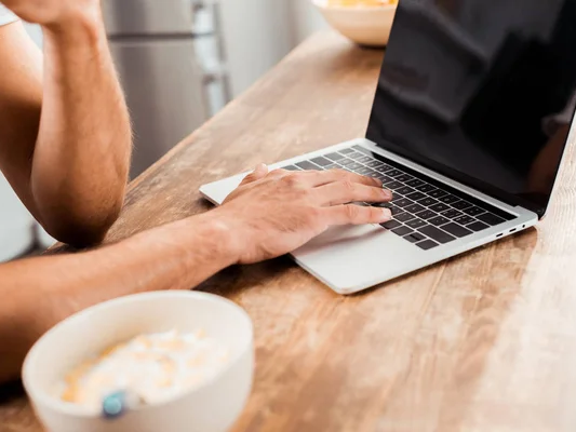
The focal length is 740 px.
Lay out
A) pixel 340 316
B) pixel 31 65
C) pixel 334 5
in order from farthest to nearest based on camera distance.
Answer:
pixel 334 5 > pixel 31 65 > pixel 340 316

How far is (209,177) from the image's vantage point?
1.04 meters

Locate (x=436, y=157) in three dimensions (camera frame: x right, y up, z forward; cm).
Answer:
(19, 8, 94)

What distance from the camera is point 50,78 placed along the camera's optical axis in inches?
35.0

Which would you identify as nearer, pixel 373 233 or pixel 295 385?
pixel 295 385

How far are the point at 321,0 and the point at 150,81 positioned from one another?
3.38 ft

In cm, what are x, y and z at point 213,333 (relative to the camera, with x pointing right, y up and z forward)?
(-5, -8, 51)

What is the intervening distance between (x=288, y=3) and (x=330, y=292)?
193cm

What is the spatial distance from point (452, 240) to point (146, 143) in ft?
6.40

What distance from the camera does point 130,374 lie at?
48cm

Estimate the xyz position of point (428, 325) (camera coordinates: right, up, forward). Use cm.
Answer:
(12, -10, 65)

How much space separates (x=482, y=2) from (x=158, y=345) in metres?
0.62

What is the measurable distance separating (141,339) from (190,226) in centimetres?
24

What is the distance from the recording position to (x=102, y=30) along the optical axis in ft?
2.95

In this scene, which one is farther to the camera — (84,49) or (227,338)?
(84,49)

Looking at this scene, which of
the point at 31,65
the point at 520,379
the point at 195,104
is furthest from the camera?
the point at 195,104

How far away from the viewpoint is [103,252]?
26.7 inches

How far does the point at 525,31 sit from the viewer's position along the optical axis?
83cm

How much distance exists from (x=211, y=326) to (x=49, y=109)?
0.52 meters

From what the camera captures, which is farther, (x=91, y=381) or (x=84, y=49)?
(x=84, y=49)

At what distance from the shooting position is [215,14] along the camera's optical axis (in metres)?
2.42

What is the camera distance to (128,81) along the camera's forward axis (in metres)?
2.54

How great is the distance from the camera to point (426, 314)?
67 centimetres
